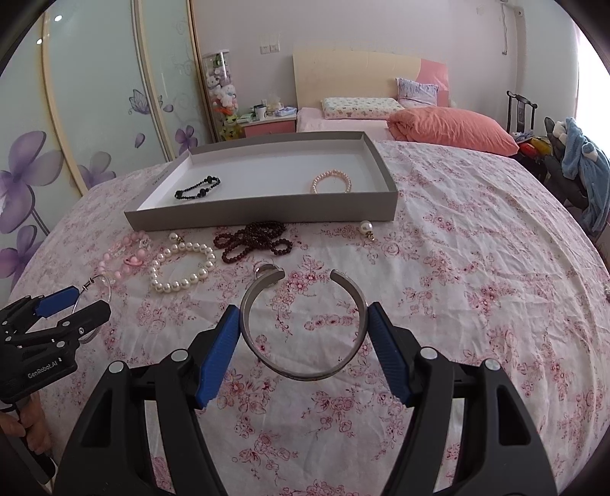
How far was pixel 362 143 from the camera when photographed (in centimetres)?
35.8

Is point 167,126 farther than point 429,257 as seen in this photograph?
Yes

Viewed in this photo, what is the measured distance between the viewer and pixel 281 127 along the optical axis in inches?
70.13

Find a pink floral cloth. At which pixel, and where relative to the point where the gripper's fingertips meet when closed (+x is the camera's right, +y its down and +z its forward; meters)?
(477, 290), offset (0.146, 0.000, 0.029)

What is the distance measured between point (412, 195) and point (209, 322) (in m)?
0.26

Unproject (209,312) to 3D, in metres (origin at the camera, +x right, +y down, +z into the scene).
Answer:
(-0.075, 0.051, 0.170)

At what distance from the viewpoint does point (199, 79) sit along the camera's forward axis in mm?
1634

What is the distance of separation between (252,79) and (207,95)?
445mm

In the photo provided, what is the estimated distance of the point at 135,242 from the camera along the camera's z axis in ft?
0.82

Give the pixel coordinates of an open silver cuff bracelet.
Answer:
[305, 378]

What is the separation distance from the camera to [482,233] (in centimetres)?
20.7

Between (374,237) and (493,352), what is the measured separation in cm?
14.9

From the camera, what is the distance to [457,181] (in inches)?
11.27

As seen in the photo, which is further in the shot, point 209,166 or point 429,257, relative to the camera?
point 209,166

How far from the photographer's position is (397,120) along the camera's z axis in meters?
1.20

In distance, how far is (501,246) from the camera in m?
0.19

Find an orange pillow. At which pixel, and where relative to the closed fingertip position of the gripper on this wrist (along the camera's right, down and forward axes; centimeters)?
(450, 130), offset (71.7, -61.5, 76.0)

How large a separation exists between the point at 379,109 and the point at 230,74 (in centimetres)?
141.3

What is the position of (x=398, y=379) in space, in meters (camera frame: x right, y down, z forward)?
(0.034, 0.047, 0.069)

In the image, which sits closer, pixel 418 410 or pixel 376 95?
pixel 418 410
